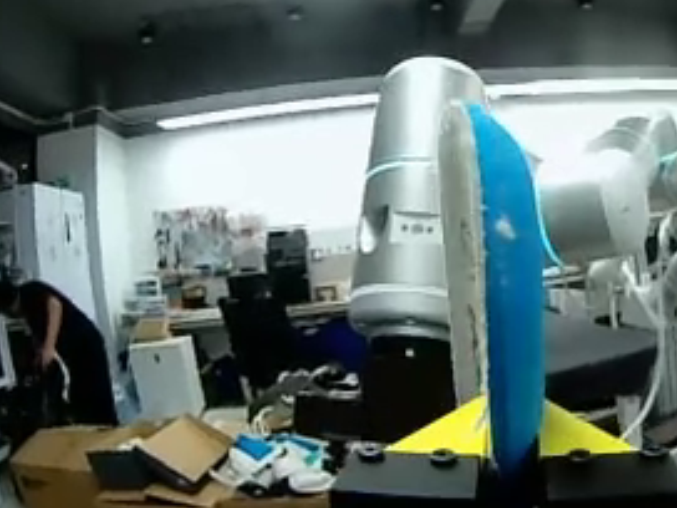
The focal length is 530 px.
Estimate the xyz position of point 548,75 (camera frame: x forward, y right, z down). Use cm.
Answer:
(433.7, 186.7, -164.7)

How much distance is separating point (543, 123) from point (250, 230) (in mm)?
2986

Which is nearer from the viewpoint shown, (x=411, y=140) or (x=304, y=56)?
(x=411, y=140)

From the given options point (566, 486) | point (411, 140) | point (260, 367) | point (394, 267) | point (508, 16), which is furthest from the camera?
point (508, 16)

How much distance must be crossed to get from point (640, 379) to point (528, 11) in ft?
13.386

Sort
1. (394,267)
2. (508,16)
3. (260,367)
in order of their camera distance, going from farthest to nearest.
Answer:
(508,16) → (260,367) → (394,267)

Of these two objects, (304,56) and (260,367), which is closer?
(260,367)

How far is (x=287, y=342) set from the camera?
3507 mm

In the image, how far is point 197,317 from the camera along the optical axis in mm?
4430

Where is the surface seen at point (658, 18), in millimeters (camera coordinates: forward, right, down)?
(4085, 3013, -2354)

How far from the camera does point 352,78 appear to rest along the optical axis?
4.448 meters

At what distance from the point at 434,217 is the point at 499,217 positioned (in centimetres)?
28.8

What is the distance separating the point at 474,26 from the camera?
160.34 inches

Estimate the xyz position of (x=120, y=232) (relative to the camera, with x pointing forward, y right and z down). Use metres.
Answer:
(4.798, -2.144, -0.156)

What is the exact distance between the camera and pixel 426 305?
347 millimetres

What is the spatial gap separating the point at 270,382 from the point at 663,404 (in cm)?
254.3

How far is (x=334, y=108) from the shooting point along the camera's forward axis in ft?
15.776

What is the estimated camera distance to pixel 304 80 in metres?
4.479

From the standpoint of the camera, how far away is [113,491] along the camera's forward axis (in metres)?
1.385

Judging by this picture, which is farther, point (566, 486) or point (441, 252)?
point (441, 252)

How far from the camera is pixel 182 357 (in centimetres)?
385.8

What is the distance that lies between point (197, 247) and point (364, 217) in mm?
4748

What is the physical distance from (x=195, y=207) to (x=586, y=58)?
3.957 metres
